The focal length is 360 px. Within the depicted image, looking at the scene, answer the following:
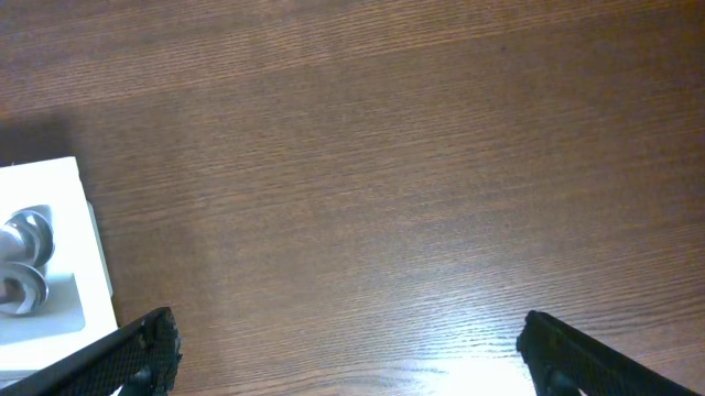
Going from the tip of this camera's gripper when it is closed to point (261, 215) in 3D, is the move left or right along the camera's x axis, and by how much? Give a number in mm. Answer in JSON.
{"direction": "left", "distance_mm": 71}

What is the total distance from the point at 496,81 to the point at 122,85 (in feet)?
0.989

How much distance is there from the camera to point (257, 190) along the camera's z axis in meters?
0.289

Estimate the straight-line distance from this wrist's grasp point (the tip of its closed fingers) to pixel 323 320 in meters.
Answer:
0.213

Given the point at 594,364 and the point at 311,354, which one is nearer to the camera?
the point at 594,364

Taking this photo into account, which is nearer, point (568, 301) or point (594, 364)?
point (594, 364)

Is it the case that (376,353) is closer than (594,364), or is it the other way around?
(594,364)

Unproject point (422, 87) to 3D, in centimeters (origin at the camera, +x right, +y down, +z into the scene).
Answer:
(6.0, -8.9, 29.2)

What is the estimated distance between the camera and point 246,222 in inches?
11.41

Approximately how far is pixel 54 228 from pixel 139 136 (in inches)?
3.50

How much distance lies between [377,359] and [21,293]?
0.268 m

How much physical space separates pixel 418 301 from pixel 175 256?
0.202 m

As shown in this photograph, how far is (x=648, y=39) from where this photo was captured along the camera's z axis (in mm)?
299

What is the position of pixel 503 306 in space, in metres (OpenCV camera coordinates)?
(0.131, 0.093, 0.302)

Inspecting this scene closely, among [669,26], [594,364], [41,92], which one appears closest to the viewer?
[594,364]

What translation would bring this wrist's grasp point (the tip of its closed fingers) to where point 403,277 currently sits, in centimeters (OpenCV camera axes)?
(4.5, 3.3, 20.3)

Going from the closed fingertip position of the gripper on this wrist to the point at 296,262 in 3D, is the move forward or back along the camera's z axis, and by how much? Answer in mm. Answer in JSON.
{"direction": "forward", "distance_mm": 198}

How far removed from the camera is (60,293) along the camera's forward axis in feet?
0.872

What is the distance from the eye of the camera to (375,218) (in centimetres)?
29.4

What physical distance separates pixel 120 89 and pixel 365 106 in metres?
0.195

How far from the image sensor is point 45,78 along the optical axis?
27.8cm

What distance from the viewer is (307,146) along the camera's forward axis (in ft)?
0.950

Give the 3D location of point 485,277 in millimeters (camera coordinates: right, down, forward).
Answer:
(115, 69, 300)

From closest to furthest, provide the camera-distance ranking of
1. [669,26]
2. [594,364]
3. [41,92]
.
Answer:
[594,364]
[41,92]
[669,26]

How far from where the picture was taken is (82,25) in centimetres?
27.8

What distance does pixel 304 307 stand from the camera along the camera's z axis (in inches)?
11.61

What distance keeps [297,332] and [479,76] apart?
0.260 m
